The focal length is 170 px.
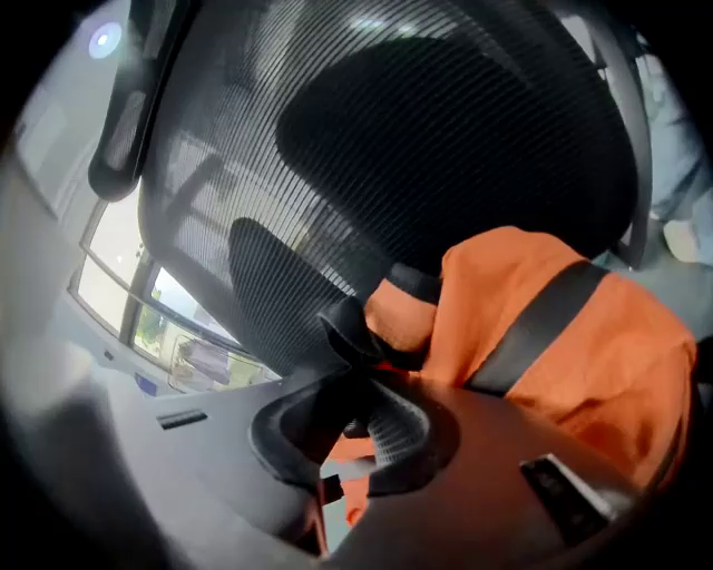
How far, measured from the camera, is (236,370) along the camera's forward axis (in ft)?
7.286

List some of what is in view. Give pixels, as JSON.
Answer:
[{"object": "backrest", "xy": [446, 134]}, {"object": "black handle", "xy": [350, 328]}]

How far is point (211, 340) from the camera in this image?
2065 millimetres
